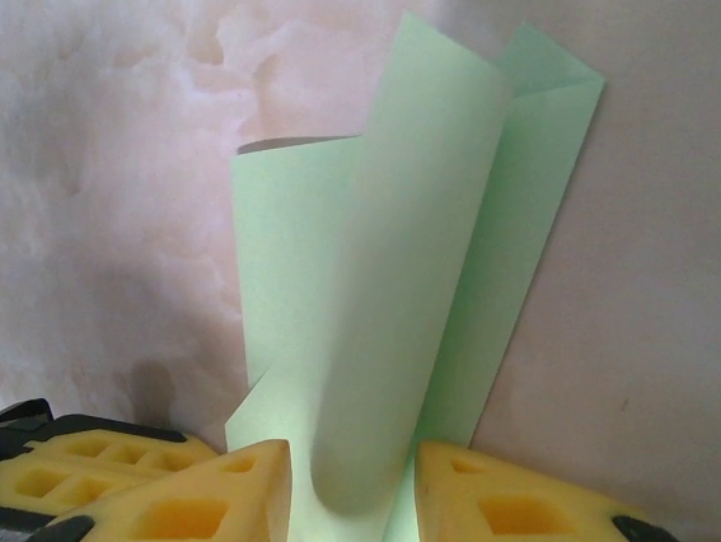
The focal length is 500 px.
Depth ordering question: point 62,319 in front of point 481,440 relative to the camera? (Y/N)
N
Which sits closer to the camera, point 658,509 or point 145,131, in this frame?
Point 658,509
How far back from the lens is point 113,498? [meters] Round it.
0.07 m
